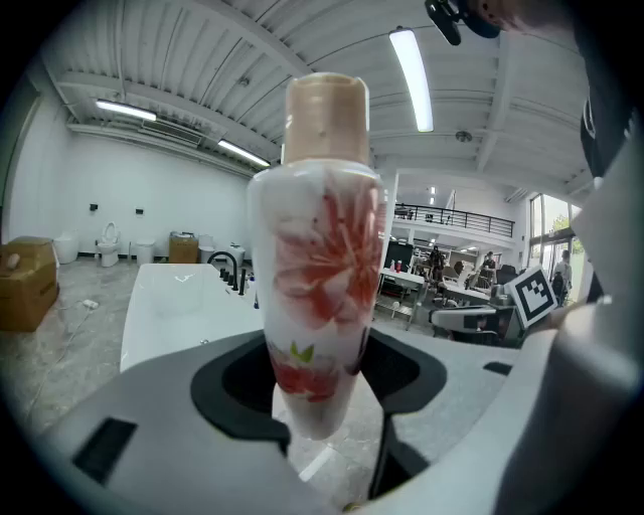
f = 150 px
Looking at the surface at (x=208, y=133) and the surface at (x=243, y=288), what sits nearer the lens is the surface at (x=243, y=288).
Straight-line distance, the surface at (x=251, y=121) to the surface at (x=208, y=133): 105 cm.
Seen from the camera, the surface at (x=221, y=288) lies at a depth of 103 cm.
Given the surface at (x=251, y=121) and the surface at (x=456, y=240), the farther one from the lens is the surface at (x=456, y=240).
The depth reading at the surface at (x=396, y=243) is 266 cm.
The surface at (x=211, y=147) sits 267 cm from the camera.
